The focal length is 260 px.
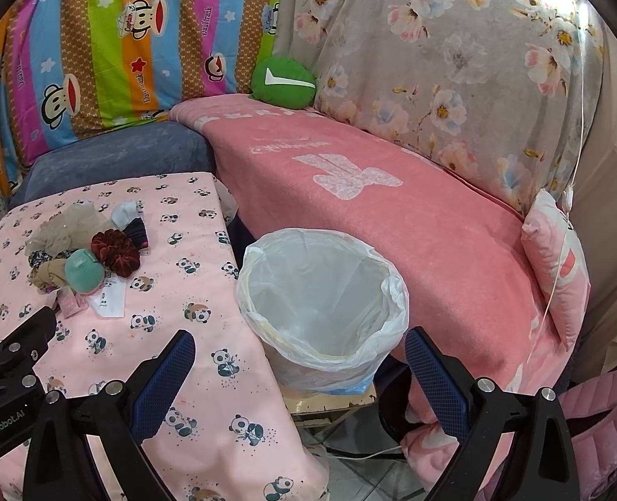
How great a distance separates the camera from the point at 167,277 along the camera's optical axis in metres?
0.337

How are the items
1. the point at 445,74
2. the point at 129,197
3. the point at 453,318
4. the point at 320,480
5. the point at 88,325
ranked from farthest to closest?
the point at 445,74
the point at 129,197
the point at 453,318
the point at 88,325
the point at 320,480

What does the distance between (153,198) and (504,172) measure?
1.094m

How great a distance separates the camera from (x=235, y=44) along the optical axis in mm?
939

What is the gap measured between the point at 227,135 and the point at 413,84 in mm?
750

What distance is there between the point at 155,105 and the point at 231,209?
72.5 centimetres

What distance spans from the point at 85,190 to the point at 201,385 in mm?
575

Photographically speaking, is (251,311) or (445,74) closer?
(251,311)

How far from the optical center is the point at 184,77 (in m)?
0.891

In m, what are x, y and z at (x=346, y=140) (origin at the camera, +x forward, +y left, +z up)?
(0.886, -0.141, 0.404)

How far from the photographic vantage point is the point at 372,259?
442 mm

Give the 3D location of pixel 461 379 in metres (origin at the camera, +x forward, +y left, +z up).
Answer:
(0.070, -0.053, -0.044)

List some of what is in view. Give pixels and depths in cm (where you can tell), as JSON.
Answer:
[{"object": "pink pillow", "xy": [558, 264]}, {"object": "white bag", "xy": [321, 296], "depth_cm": 53.9}, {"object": "pink blanket", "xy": [383, 213], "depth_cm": 52.6}]

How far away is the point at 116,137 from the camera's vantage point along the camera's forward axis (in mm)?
763

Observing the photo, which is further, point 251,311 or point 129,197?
point 129,197

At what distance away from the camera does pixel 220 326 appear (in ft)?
0.982

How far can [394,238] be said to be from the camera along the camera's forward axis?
0.468m

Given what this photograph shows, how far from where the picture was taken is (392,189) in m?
0.628
